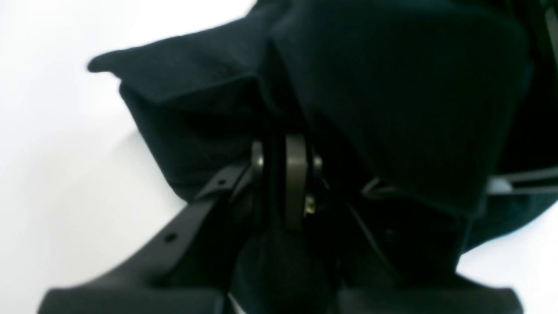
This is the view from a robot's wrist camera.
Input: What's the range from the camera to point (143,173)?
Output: 16.6 centimeters.
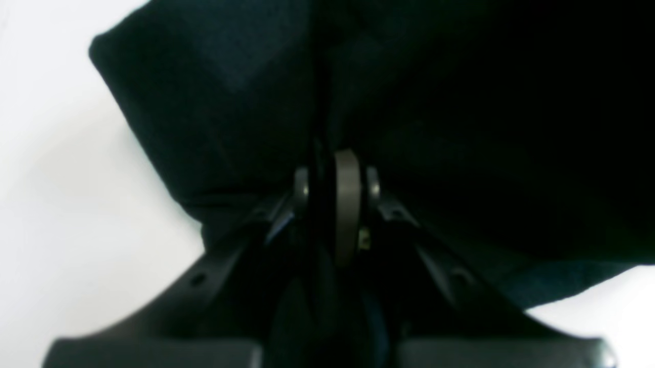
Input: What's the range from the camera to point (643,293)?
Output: 13.2 centimeters.
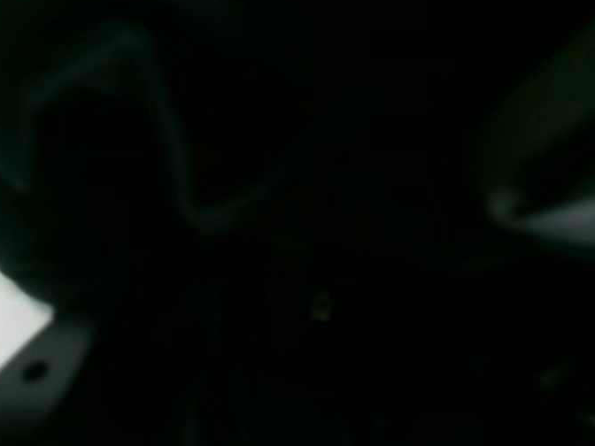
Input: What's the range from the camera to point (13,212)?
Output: 10.1 centimeters.
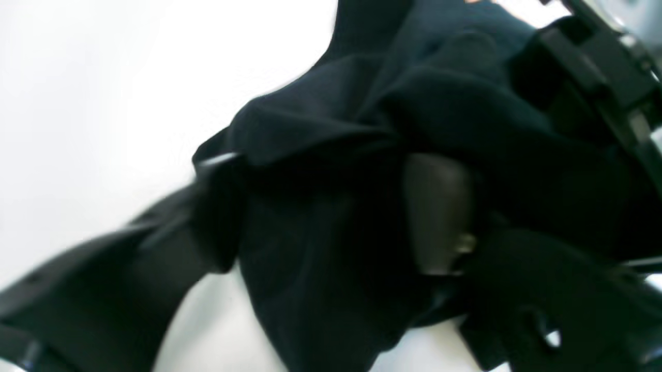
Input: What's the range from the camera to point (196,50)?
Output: 20.2 centimeters.
